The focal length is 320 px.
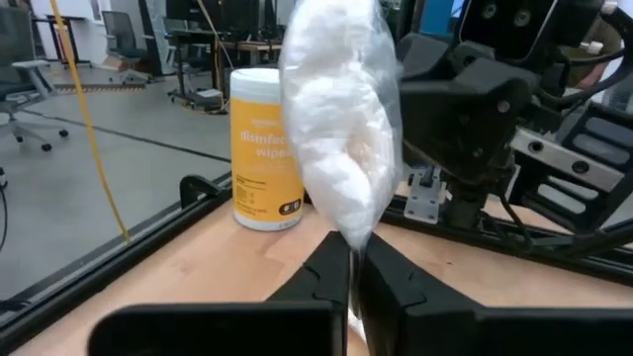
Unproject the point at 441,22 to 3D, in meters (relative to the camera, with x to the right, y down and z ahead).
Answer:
(0.350, -0.454, 0.908)

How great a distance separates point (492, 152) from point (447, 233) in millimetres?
345

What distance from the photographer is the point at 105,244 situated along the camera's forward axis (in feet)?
5.635

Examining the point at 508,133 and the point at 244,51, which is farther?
the point at 244,51

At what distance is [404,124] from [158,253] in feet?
1.214

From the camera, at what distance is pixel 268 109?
1.254ft

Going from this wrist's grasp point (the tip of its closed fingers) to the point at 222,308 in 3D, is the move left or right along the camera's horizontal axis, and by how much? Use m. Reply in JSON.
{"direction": "left", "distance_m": 0.021}

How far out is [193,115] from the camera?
4.035 metres

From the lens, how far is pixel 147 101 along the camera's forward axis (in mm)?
4444

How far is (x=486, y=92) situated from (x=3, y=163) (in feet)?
11.275

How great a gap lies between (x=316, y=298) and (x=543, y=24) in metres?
0.188

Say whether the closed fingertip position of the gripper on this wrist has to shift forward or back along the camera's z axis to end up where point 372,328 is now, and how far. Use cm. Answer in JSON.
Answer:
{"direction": "back", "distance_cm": 2.9}

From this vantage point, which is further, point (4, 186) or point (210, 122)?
point (210, 122)

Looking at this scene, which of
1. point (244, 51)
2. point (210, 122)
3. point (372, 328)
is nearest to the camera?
point (372, 328)

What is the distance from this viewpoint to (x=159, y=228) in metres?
0.420

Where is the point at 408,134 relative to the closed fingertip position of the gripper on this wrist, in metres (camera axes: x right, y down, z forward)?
(0.031, -0.040, 0.036)

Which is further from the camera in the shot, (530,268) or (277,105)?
(530,268)

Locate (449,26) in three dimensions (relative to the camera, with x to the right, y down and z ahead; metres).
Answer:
(0.378, -0.448, 0.919)

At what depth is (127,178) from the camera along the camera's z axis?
241.3 centimetres

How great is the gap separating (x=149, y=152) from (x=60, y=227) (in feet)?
3.878

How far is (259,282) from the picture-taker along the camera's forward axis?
369mm

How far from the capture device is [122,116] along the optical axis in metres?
3.764

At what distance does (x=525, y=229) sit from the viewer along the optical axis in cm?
46.8

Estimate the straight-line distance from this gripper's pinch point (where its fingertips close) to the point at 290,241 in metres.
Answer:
0.344

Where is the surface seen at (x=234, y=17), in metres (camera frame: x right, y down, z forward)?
(-1.090, -2.124, 4.125)

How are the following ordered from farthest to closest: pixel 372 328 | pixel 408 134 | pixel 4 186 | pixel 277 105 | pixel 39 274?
pixel 4 186, pixel 39 274, pixel 277 105, pixel 408 134, pixel 372 328

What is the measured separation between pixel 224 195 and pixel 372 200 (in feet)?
1.491
